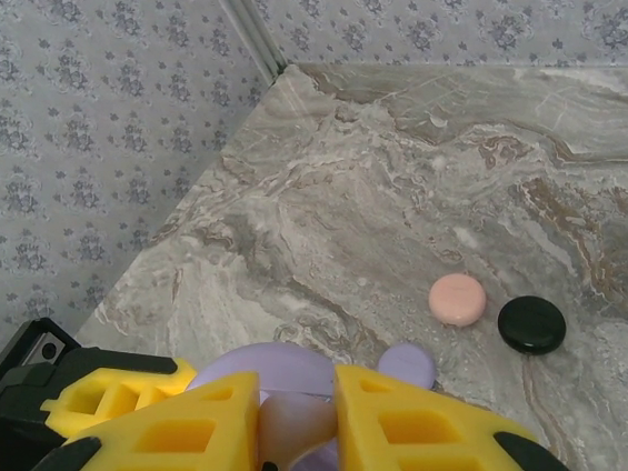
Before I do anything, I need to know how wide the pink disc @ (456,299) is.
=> 1.9 inches
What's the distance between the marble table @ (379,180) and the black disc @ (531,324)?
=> 9.7 inches
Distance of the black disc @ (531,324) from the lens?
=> 13.6 inches
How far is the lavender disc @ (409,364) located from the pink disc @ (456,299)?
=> 2.8 inches
